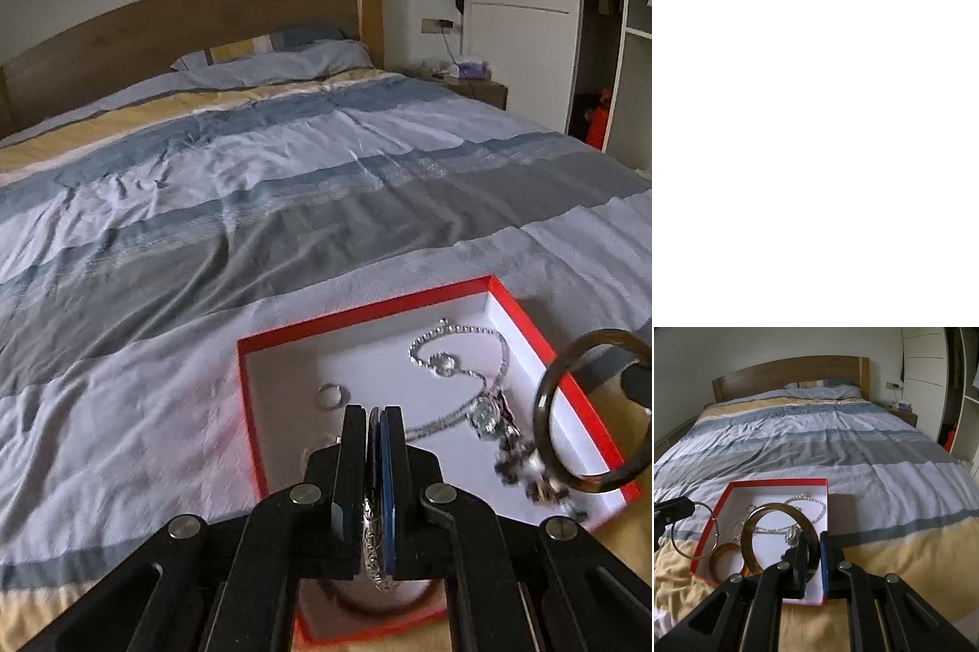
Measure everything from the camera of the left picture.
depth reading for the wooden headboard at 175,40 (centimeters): 119.5
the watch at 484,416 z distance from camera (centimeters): 24.6
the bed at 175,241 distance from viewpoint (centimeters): 45.4
